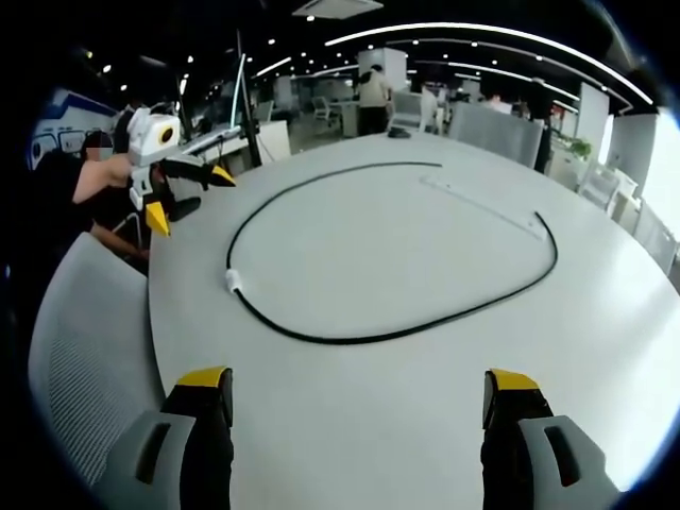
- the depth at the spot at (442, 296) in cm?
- 23.4 cm.
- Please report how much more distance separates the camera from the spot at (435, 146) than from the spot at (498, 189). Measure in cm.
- 28.2 cm.
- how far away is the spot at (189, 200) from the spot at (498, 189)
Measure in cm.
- 78.8 cm.
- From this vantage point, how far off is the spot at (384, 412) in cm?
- 15.2 cm.
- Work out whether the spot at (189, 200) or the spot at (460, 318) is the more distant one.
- The spot at (189, 200).
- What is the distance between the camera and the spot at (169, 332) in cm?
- 20.9 cm.
